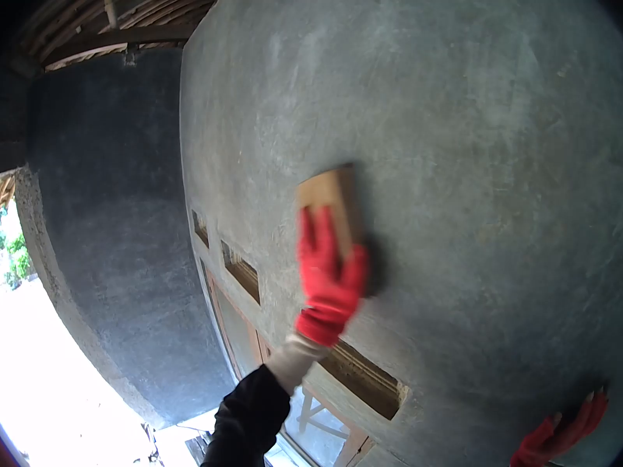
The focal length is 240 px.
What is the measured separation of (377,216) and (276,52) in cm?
37.8

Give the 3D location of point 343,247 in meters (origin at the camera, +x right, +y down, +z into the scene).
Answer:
(0.040, 0.018, 0.301)

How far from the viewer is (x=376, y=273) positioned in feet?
1.055

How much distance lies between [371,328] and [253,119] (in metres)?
0.486

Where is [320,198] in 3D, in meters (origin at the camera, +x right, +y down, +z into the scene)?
(0.012, -0.046, 0.315)

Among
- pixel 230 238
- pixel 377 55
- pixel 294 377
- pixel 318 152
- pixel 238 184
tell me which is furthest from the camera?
pixel 230 238

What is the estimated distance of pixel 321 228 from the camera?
0.304 metres

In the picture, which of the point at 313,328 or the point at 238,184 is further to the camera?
the point at 238,184

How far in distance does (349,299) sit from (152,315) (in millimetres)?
1624

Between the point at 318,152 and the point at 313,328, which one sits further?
the point at 318,152

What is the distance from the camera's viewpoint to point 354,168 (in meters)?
0.307

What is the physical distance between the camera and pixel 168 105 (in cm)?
104.2

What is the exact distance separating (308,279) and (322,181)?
13.6cm

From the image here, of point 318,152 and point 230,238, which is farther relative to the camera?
point 230,238

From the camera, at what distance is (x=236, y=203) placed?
2.172ft

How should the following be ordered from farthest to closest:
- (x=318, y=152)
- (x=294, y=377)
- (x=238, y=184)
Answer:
(x=238, y=184)
(x=318, y=152)
(x=294, y=377)

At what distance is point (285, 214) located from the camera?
47.2 cm

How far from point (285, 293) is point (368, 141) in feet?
1.312

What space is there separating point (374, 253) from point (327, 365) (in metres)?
0.356

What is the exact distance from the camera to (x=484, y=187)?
0.186m

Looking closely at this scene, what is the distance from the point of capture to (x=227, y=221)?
75.6 cm

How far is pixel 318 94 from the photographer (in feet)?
1.060

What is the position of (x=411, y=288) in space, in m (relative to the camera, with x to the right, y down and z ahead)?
(0.127, 0.070, 0.282)
